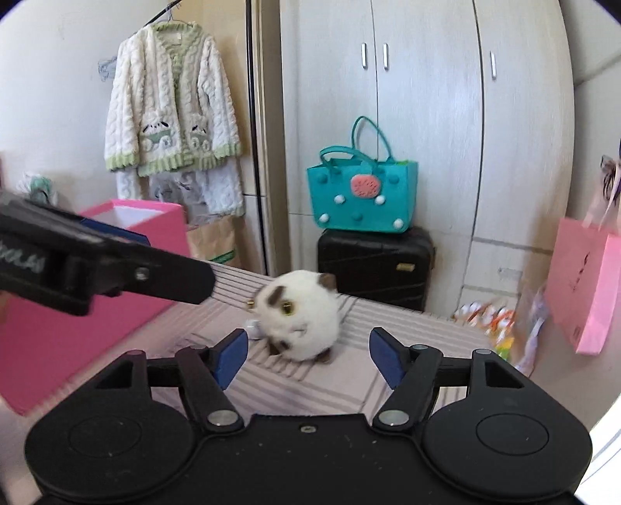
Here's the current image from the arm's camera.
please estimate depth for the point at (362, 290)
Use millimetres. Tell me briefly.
Depth: 881 millimeters.
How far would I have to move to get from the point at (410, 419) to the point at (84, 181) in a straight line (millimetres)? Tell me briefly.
1718 millimeters
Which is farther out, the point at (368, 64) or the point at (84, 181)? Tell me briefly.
The more distant is the point at (84, 181).
